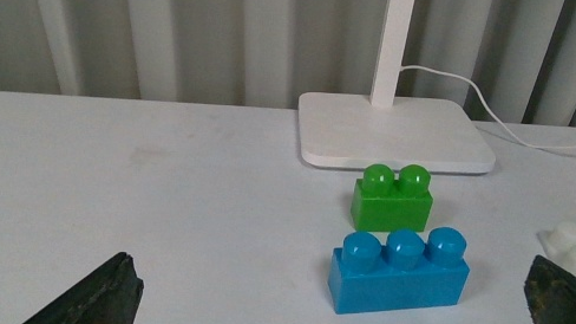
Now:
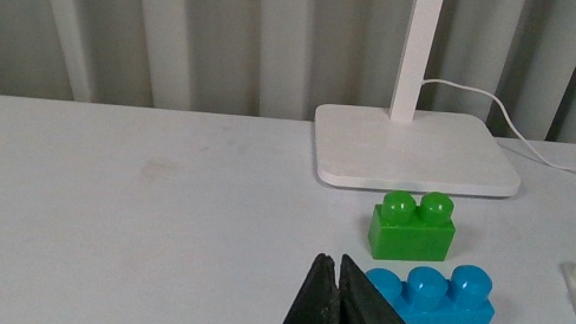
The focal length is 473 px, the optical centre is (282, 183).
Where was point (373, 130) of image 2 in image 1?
[355, 115]
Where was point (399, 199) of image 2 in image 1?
[378, 172]
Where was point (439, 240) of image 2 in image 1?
[418, 211]
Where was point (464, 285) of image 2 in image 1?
[440, 245]
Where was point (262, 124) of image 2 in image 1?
[247, 113]
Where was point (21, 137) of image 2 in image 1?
[10, 129]
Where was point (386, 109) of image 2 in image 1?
[367, 96]
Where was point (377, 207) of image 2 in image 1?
[358, 181]
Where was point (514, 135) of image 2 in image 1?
[491, 118]
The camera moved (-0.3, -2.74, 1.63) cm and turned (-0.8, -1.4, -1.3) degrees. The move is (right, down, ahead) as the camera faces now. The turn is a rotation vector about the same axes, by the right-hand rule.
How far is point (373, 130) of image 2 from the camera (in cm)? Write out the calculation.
Same point in image 1: (355, 115)
Lens distortion: small
Without the rotation = (355, 115) rotated by (0.8, 1.4, 1.3) degrees = (369, 110)
Shift in y = 110 - 130 = -20 px
Pixels from centre = 110 - 183 = -73 px
Depth = (focal length * move down - pixels from centre * move ahead) / shift = (473 * (-2.74) - (-73) * 1.63) / (-20) = (-1296.02 - (-118.99)) / (-20) = -1177.03 / (-20) = 58.9 cm
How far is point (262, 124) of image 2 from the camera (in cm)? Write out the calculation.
Same point in image 1: (247, 113)
Lens distortion: small
Without the rotation = (247, 113) rotated by (0.8, 1.4, 1.3) degrees = (260, 106)
Shift in y = 106 - 124 = -18 px
Pixels from centre = 106 - 183 = -77 px
Depth = (focal length * move down - pixels from centre * move ahead) / shift = (473 * (-2.74) - (-77) * 1.63) / (-18) = (-1296.02 - (-125.51)) / (-18) = -1170.51 / (-18) = 65.0 cm
